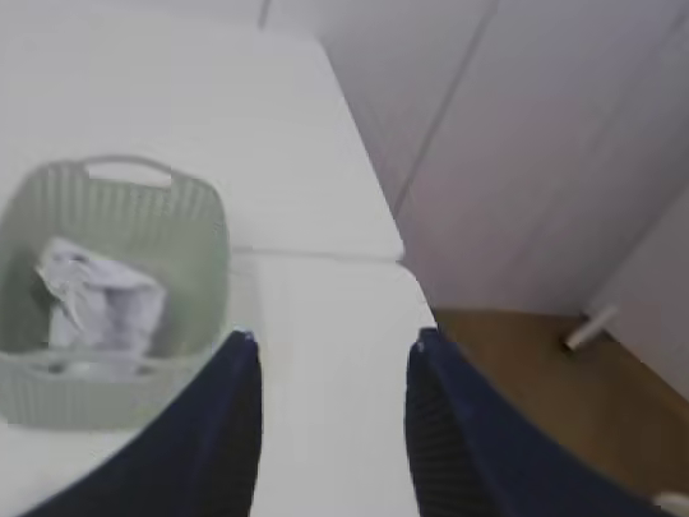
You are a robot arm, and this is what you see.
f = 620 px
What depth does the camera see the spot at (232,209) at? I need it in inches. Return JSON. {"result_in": 25.7}
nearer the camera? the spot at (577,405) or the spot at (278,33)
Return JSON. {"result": "spot at (278,33)"}
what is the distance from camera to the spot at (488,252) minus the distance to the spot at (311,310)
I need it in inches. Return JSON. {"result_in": 40.5}
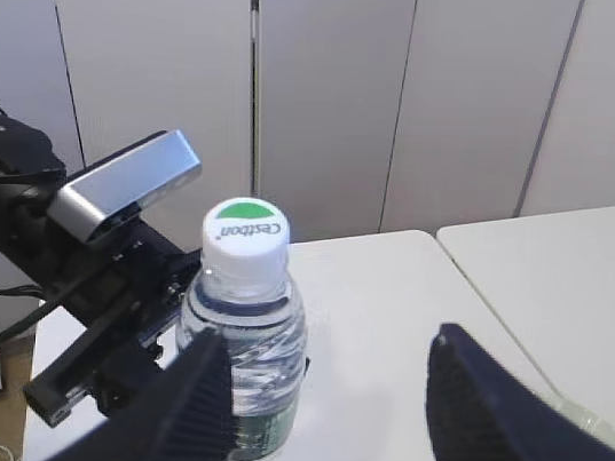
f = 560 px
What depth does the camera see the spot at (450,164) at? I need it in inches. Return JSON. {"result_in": 64.4}
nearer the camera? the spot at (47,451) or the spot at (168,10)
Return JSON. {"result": "spot at (47,451)"}
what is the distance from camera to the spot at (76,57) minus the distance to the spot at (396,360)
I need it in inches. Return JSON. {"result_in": 18.0}
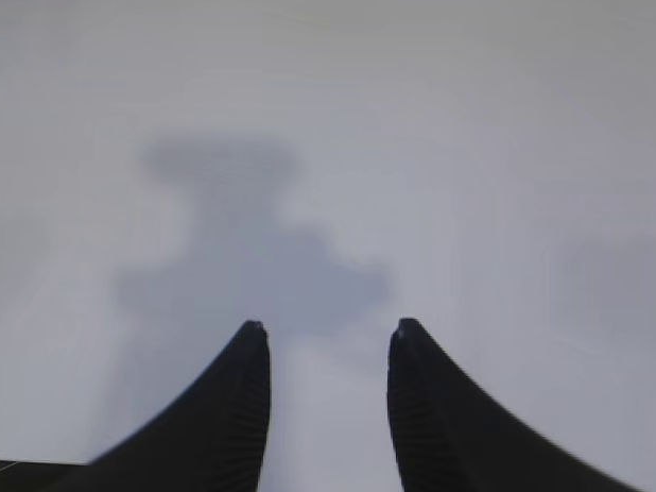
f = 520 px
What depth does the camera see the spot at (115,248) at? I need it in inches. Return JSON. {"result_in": 13.2}
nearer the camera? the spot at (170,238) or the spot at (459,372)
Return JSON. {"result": "spot at (459,372)"}
